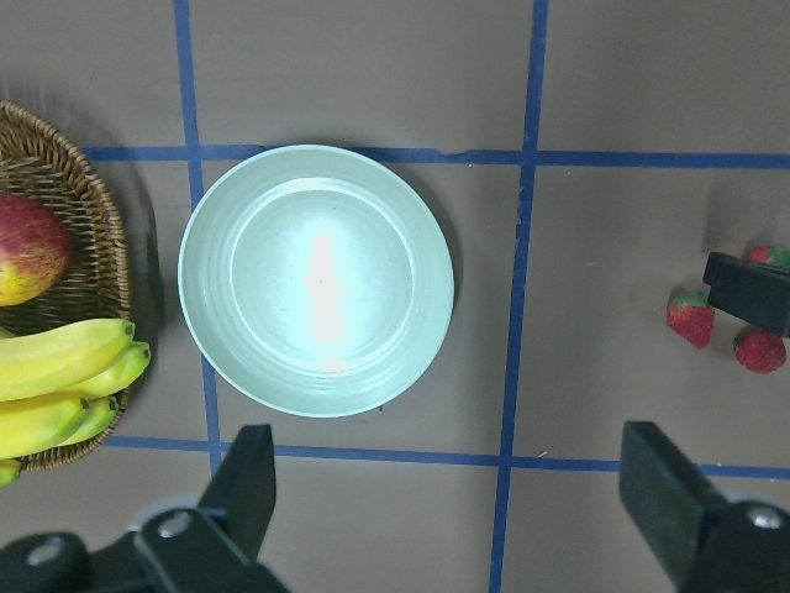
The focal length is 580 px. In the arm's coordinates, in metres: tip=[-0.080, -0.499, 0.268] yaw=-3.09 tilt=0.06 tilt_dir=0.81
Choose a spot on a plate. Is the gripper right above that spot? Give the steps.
Plate: pixel (316, 268)
Going straight down, the gripper lands at: (444, 263)
Gap right in the image ≈ -0.093 m
Gap up in the image ≈ -0.007 m
Image right, in the arm's axes = (cos(yaw), sin(yaw)) = (cos(-3.09), sin(-3.09)) = (-0.999, -0.052)
Image up, in the arm's axes = (-sin(yaw), cos(yaw)) = (0.052, -0.999)
Move = gap right * image right + gap up * image up = -0.093 * (-0.999, -0.052) + (-0.007) * (0.052, -0.999) = (0.093, 0.012) m
New position = tip + move = (-0.080, -0.499) + (0.093, 0.012) = (0.013, -0.487) m
Length of the move = sqrt(0.093^2 + 0.012^2) = 0.094 m
Lined up (within 0.02 m)? 0.094 >= 0.02, so no
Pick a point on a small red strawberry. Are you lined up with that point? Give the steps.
Small red strawberry: pixel (689, 315)
Going straight down, the gripper lands at: (444, 263)
Gap right in the image ≈ 0.168 m
Gap up in the image ≈ -0.038 m
Image right, in the arm's axes = (cos(yaw), sin(yaw)) = (cos(-3.09), sin(-3.09)) = (-0.999, -0.052)
Image up, in the arm's axes = (-sin(yaw), cos(yaw)) = (0.052, -0.999)
Move = gap right * image right + gap up * image up = 0.168 * (-0.999, -0.052) + (-0.038) * (0.052, -0.999) = (-0.170, 0.029) m
New position = tip + move = (-0.080, -0.499) + (-0.170, 0.029) = (-0.250, -0.470) m
Length of the move = sqrt((-0.170)^2 + 0.029^2) = 0.172 m
Lined up (within 0.02 m)? 0.172 >= 0.02, so no
